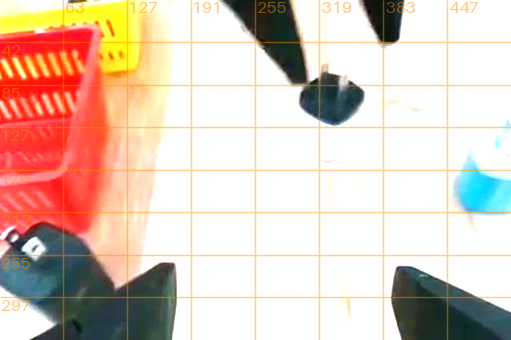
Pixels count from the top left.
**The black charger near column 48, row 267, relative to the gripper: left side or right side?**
Left.

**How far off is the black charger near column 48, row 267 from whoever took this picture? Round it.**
About 7 inches.

